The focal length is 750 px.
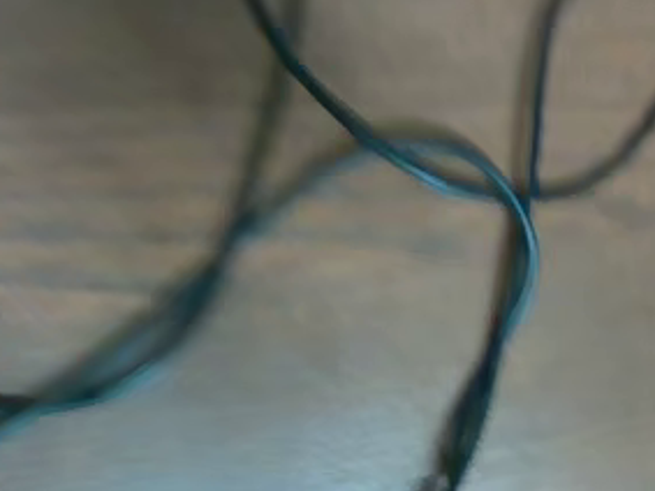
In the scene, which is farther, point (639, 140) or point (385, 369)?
point (639, 140)

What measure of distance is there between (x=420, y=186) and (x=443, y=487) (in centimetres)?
11.3

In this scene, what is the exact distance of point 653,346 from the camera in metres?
0.287

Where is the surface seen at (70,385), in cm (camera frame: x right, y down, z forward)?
(-8.3, 4.7, 26.2)

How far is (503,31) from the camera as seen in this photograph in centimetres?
29.7

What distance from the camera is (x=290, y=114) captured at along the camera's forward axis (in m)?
0.283

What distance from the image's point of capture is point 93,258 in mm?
268

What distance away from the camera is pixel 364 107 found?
0.286m

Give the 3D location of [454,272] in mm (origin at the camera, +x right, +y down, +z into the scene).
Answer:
(49, 10, 282)

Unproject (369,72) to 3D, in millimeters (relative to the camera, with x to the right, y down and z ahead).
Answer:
(17, -64, 288)

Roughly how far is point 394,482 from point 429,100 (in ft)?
0.472

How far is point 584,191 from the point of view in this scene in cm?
29.2

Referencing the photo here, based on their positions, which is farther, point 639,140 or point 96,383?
point 639,140

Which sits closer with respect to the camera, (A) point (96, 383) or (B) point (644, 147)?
(A) point (96, 383)

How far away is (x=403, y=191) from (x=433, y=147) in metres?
0.021

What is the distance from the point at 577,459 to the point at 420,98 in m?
0.152

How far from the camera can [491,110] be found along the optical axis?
0.958 ft

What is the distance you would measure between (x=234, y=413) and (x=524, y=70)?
0.562ft

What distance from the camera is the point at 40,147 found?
0.272m

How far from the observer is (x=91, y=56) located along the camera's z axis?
278mm
